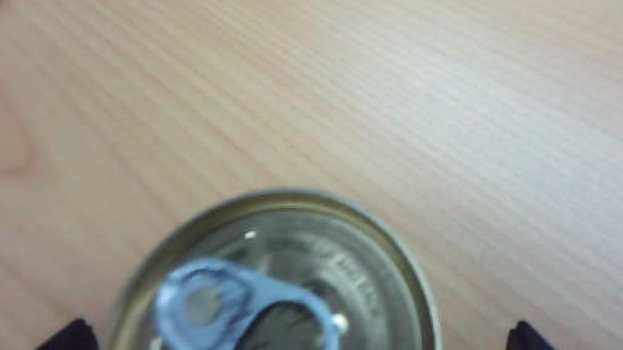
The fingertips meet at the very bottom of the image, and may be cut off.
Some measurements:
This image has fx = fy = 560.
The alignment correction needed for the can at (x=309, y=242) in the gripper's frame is 0 centimeters to the right and 1 centimeter up.
